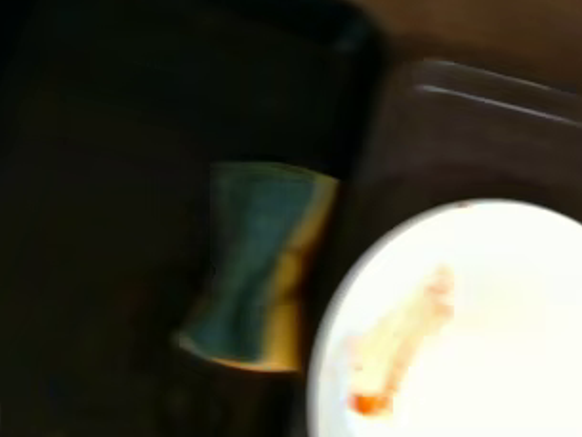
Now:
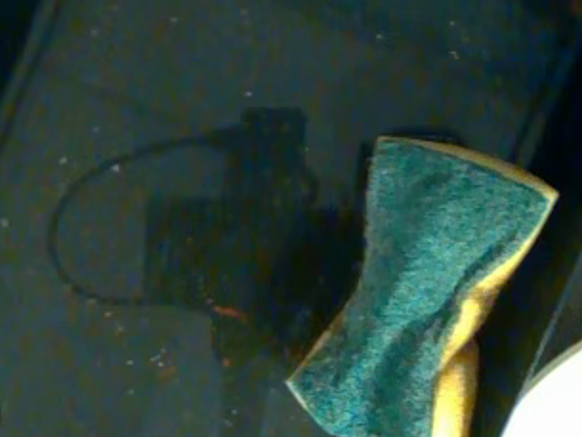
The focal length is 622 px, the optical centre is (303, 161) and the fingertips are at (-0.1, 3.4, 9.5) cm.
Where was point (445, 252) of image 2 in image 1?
[263, 225]
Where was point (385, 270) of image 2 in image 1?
[230, 244]
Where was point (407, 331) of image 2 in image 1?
[247, 279]
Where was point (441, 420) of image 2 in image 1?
[277, 335]
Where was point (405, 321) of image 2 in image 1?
[245, 273]
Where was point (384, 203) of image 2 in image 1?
[222, 202]
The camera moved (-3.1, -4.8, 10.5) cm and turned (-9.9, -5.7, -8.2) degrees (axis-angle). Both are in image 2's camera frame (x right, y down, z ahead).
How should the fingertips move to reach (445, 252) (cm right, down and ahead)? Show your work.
Same point in image 1: (263, 225)
Lens distortion: small
Corrected for the turn = (263, 225) rotated by (9.9, 5.7, 8.2) degrees = (324, 116)
Disparity in y = 116 - 252 = -136 px
Pixels from centre = 116 - 161 = -45 px
Depth = (focal length × move down - pixels from centre × move ahead) / disparity = (622 × (-4.8) - (-45) × 10.5) / (-136) = (-2985.6 - (-472.5)) / (-136) = -2513.1 / (-136) = 18.5 cm
Right of the camera = (x - centre x) × depth / focal length = (445 - 303) × 18.5 / 622 = 4.2 cm
Down from the camera = (y - centre y) × depth / focal length = (252 - 161) × 18.5 / 622 = 2.7 cm
Offset = (right, down, depth) - fingertips = (4.2, 2.7, 18.5) - (-0.1, 3.4, 9.5) = (4.3, -0.7, 9.0) cm
Would the fingertips close on that exact spot? no
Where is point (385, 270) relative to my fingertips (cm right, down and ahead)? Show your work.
Same point in image 1: (230, 244)
Lens distortion: small
Corrected for the turn = (230, 244) rotated by (9.9, 5.7, 8.2) degrees = (289, 129)
Disparity in y = 129 - 270 = -141 px
Pixels from centre = 129 - 161 = -32 px
Depth = (focal length × move down - pixels from centre × move ahead) / disparity = (622 × (-4.8) - (-32) × 10.5) / (-141) = (-2985.6 - (-336)) / (-141) = -2649.6 / (-141) = 18.8 cm
Right of the camera = (x - centre x) × depth / focal length = (385 - 303) × 18.8 / 622 = 2.5 cm
Down from the camera = (y - centre y) × depth / focal length = (270 - 161) × 18.8 / 622 = 3.3 cm
Offset = (right, down, depth) - fingertips = (2.5, 3.3, 18.8) - (-0.1, 3.4, 9.5) = (2.6, -0.1, 9.3) cm
Would the fingertips close on that exact spot? no
